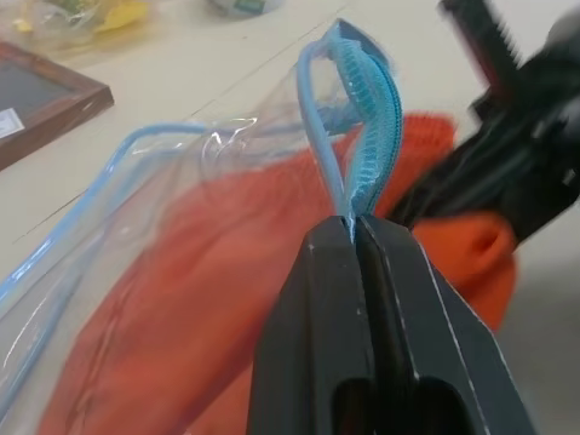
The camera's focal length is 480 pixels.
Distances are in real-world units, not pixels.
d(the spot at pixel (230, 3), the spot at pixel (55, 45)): 0.18 meters
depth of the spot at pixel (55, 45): 0.45 meters
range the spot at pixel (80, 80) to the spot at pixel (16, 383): 0.27 meters
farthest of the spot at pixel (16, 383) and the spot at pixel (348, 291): the spot at pixel (16, 383)
